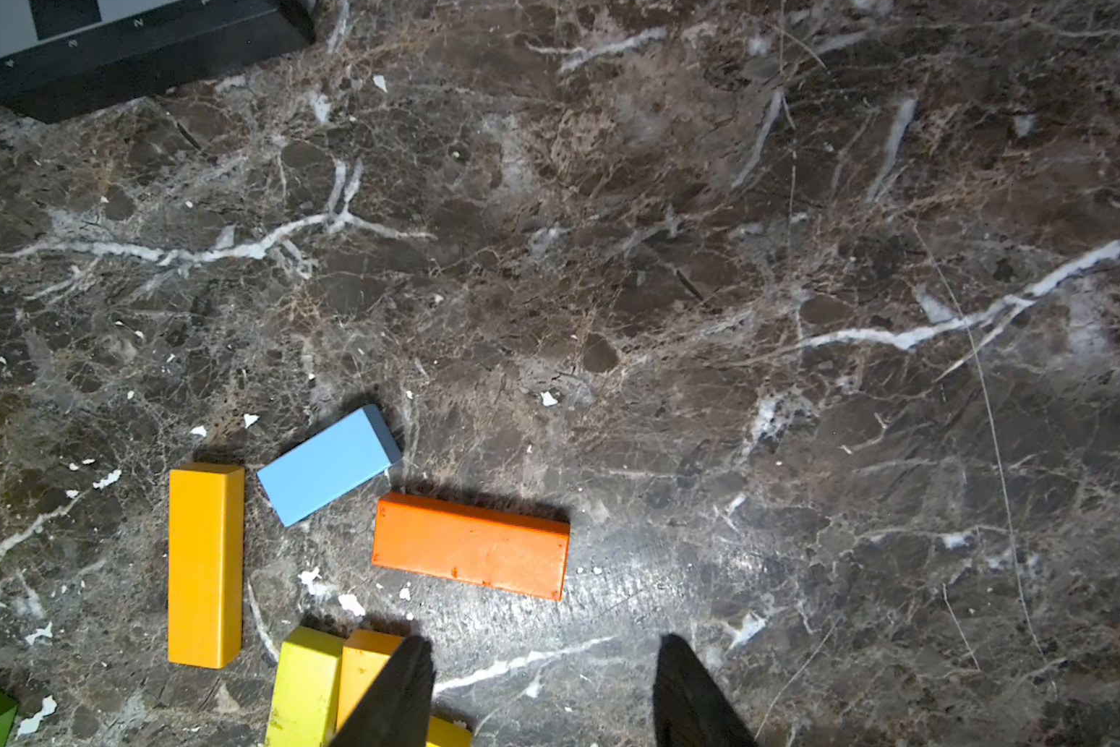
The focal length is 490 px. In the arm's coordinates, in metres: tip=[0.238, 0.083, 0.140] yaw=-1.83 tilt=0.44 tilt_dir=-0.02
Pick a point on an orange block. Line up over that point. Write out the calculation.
Orange block: at (437, 538)
Going straight down, the gripper lands at: (573, 482)
Offset right in the image ≈ -0.060 m
Offset up in the image ≈ -0.022 m
Image right, in the arm's axes = (cos(yaw), sin(yaw)) = (cos(-1.83), sin(-1.83)) = (-0.256, -0.967)
Image up, in the arm's axes = (-sin(yaw), cos(yaw)) = (0.967, -0.256)
Move = offset right × image right + offset up × image up = -0.060 × (-0.256, -0.967) + (-0.022) × (0.967, -0.256) = (-0.006, 0.064) m
Target = tip + move = (0.238, 0.083) + (-0.006, 0.064) = (0.232, 0.147) m
Distance to move = √((-0.006)² + 0.064²) = 0.064 m
Lined up before the move (within 0.02 m)? 0.064 ≥ 0.02, so no
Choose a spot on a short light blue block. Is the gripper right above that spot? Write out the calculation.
Short light blue block: at (350, 450)
Going straight down, the gripper lands at: (573, 482)
Offset right in the image ≈ -0.100 m
Offset up in the image ≈ 0.014 m
Image right, in the arm's axes = (cos(yaw), sin(yaw)) = (cos(-1.83), sin(-1.83)) = (-0.256, -0.967)
Image up, in the arm's axes = (-sin(yaw), cos(yaw)) = (0.967, -0.256)
Move = offset right × image right + offset up × image up = -0.100 × (-0.256, -0.967) + 0.014 × (0.967, -0.256) = (0.039, 0.093) m
Target = tip + move = (0.238, 0.083) + (0.039, 0.093) = (0.277, 0.176) m
Distance to move = √(0.039² + 0.093²) = 0.101 m
Lined up (within 0.02 m)? 0.101 ≥ 0.02, so no
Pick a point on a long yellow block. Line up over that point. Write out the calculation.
Long yellow block: at (204, 489)
Going straight down, the gripper lands at: (573, 482)
Offset right in the image ≈ -0.172 m
Offset up in the image ≈ -0.005 m
Image right, in the arm's axes = (cos(yaw), sin(yaw)) = (cos(-1.83), sin(-1.83)) = (-0.256, -0.967)
Image up, in the arm's axes = (-sin(yaw), cos(yaw)) = (0.967, -0.256)
Move = offset right × image right + offset up × image up = -0.172 × (-0.256, -0.967) + (-0.005) × (0.967, -0.256) = (0.039, 0.168) m
Target = tip + move = (0.238, 0.083) + (0.039, 0.168) = (0.277, 0.251) m
Distance to move = √(0.039² + 0.168²) = 0.172 m
Lined up before the move (within 0.02 m)? 0.172 ≥ 0.02, so no
